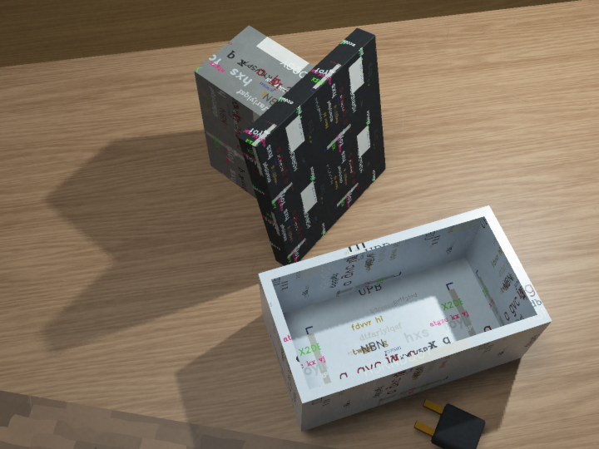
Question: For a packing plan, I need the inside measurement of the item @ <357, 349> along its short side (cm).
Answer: 10.3

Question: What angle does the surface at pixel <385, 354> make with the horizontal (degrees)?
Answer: 0

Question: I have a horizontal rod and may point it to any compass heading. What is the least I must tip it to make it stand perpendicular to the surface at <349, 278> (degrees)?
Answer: 0

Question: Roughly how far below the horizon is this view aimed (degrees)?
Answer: 60

